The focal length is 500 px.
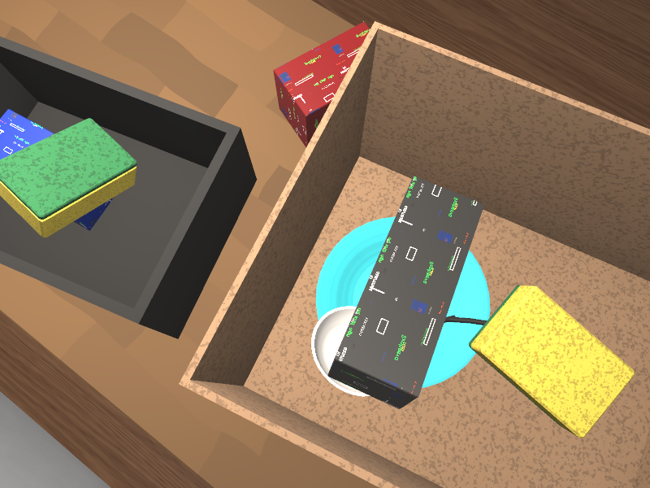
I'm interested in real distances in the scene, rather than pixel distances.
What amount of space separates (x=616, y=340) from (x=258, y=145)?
0.45 meters

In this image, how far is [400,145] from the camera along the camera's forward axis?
20.97 inches

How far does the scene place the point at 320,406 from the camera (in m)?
0.52

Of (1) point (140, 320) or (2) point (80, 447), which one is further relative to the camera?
(2) point (80, 447)

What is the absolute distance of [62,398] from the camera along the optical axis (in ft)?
3.87

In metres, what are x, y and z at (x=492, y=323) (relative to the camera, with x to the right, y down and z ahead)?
(0.146, 0.069, 0.437)

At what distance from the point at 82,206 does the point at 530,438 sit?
1.607ft

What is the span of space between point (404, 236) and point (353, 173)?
0.17 metres

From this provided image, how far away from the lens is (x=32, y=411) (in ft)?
3.84

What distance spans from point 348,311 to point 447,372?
11.5 centimetres

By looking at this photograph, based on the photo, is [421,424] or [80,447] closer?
[421,424]

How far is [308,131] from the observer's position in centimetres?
56.0

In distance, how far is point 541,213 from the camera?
20.75 inches

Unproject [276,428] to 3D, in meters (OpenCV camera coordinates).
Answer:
(-0.029, 0.111, 0.305)

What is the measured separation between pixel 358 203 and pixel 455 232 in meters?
0.15

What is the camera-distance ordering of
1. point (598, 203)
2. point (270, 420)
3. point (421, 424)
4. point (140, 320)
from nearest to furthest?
point (270, 420)
point (140, 320)
point (598, 203)
point (421, 424)

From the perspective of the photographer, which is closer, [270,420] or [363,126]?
[270,420]

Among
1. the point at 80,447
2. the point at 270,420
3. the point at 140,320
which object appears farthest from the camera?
the point at 80,447

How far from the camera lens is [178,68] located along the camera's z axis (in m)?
0.63

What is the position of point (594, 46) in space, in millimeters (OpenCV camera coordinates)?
(780, -571, 1460)

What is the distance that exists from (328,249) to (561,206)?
0.24m

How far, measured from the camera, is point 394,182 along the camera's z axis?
587mm

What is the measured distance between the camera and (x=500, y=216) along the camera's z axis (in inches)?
22.62
